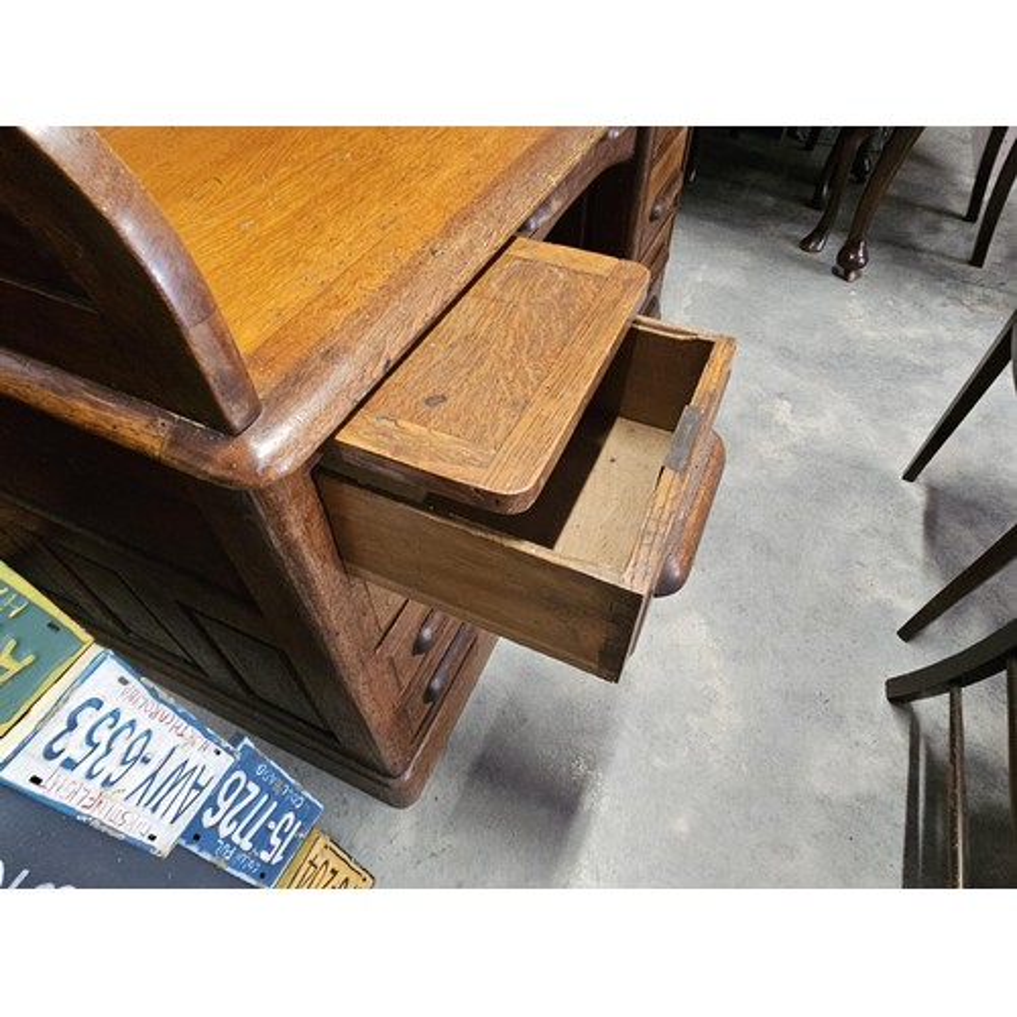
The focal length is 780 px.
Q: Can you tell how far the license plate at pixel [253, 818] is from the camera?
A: The depth is 92.4 cm.
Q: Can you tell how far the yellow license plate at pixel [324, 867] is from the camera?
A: The depth is 111.6 cm.
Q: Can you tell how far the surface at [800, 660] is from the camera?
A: The depth is 155.3 cm.
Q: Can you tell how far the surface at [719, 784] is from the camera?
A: The depth is 139.1 cm.
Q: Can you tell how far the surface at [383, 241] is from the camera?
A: The depth is 78.2 cm.
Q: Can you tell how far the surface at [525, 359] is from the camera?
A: The depth is 75.4 cm.
